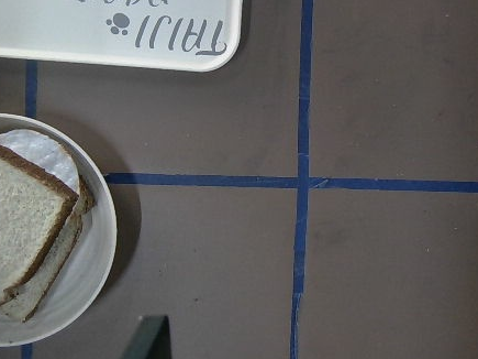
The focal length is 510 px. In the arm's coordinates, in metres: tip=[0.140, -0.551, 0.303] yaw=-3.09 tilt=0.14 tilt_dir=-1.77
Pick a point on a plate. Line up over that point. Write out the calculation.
Plate: at (80, 280)
Going straight down, the gripper lands at: (287, 211)
Gap right in the image ~ -0.186 m
Gap up in the image ~ -0.056 m
Image right, in the arm's axes = (cos(yaw), sin(yaw)) = (cos(-3.09), sin(-3.09)) = (-0.999, -0.052)
Image up, in the arm's axes = (-sin(yaw), cos(yaw)) = (0.052, -0.999)
Move = gap right * image right + gap up * image up = -0.186 * (-0.999, -0.052) + (-0.056) * (0.052, -0.999) = (0.183, 0.066) m
Target = tip + move = (0.140, -0.551) + (0.183, 0.066) = (0.323, -0.485) m
Length of the move = sqrt(0.183**2 + 0.066**2) = 0.195 m
Lined up to begin with (within 0.02 m)? 0.195 >= 0.02, so no
